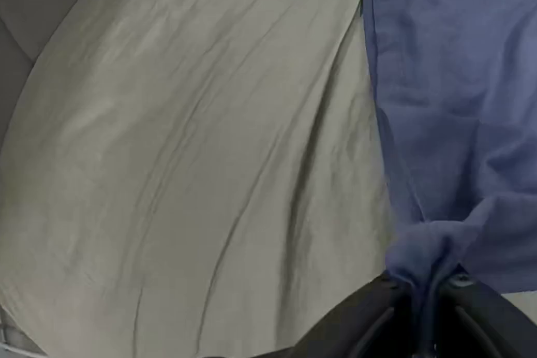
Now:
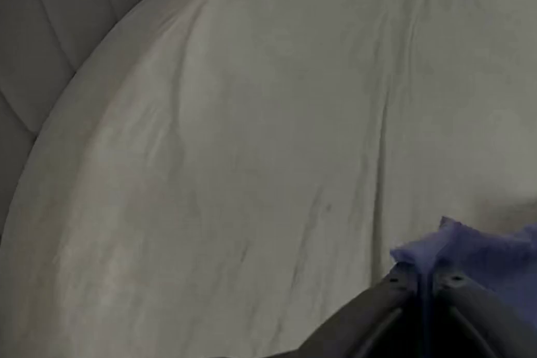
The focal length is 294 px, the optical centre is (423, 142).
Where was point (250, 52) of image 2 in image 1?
out of view
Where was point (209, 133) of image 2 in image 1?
out of view
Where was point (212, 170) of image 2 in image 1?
out of view
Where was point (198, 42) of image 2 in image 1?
out of view
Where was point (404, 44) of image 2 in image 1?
out of view
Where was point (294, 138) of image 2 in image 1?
out of view
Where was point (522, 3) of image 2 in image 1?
out of view
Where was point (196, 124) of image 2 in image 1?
out of view
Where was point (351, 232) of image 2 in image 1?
out of view
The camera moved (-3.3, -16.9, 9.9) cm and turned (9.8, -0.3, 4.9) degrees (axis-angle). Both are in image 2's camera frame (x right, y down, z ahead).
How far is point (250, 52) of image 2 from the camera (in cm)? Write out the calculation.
In image 1: out of view, so can't triangulate
Estimated depth ~ 30.3 cm
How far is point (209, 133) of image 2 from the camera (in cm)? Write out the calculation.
In image 1: out of view, so can't triangulate
Estimated depth ~ 23.0 cm
